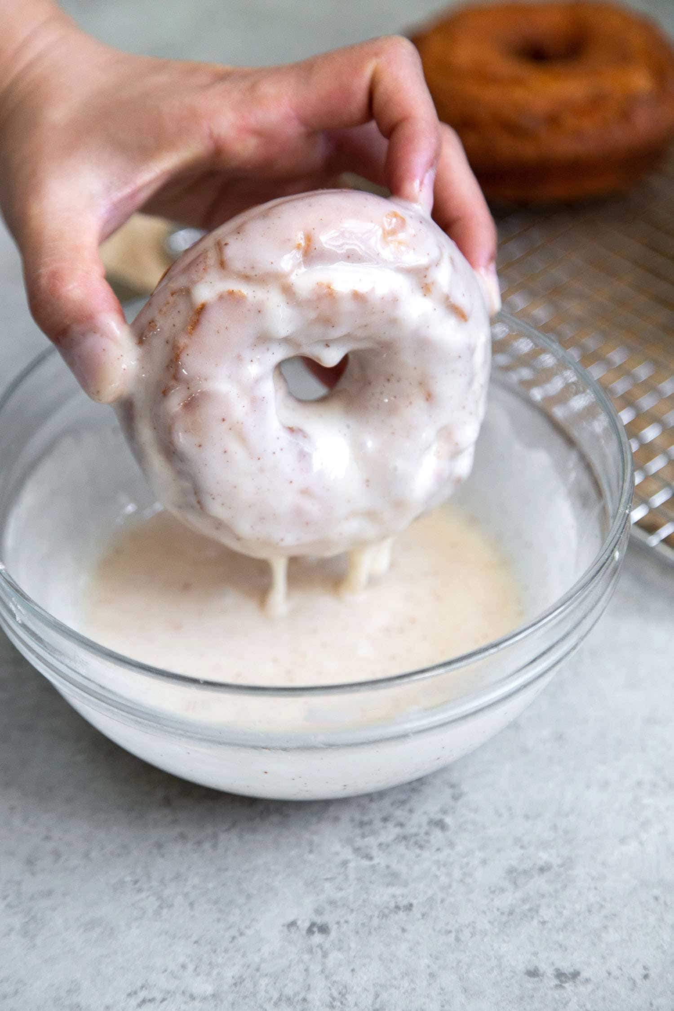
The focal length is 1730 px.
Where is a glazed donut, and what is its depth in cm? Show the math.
Position in the image: (318, 317)
Opposite edges: (197, 527), (427, 217)
Apparent span = √((427 − 197)² + (527 − 217)²) = 386 px
Actual span ≈ 8.6 cm
Distance = focal length × actual span ÷ apparent span = 1730 × 8.6 ÷ 386 = 38.5 cm
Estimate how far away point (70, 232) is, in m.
0.391
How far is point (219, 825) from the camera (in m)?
0.410
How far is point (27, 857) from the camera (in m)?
0.405
